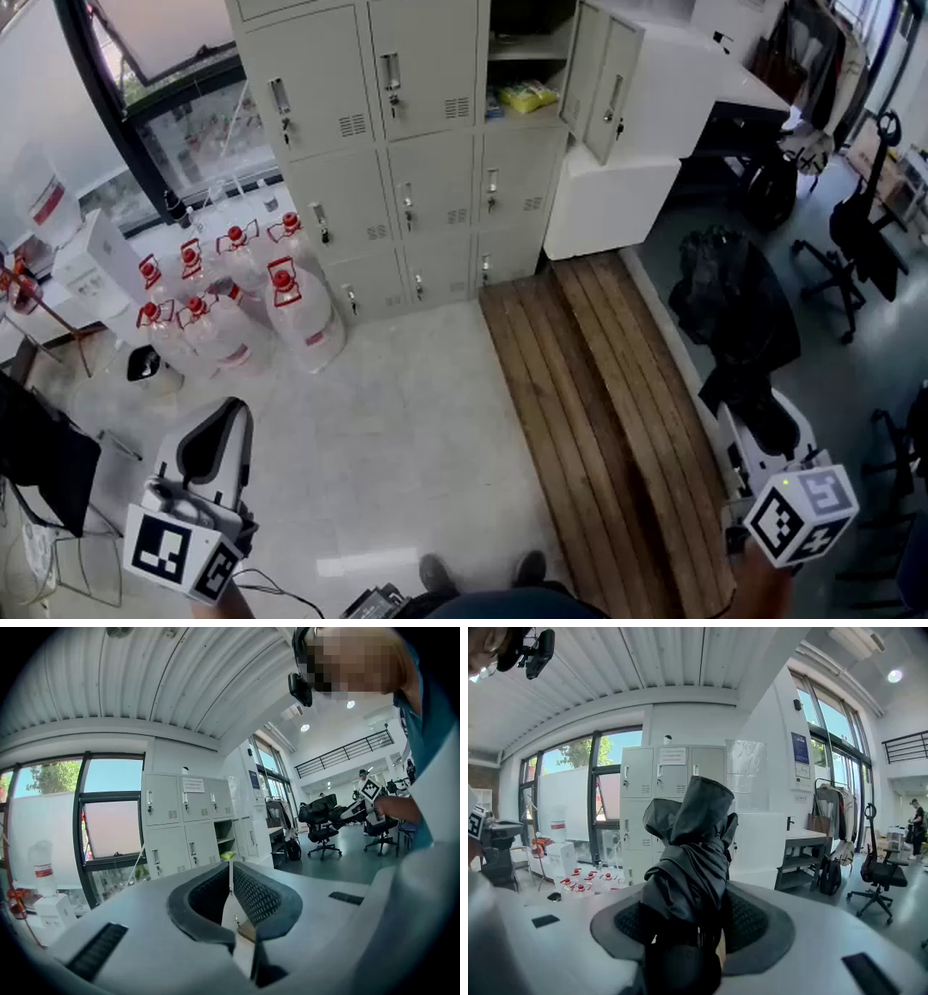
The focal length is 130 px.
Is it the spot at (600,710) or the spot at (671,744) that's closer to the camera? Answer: Depth-wise, of the spot at (600,710) and the spot at (671,744), the nearer is the spot at (671,744).
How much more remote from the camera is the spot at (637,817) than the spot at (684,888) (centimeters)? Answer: Taking the spot at (684,888) as the reference, the spot at (637,817) is farther away by 95.0 centimeters.
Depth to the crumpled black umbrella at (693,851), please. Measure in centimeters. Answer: Measured from the camera, the crumpled black umbrella at (693,851) is 9.8 centimeters away.
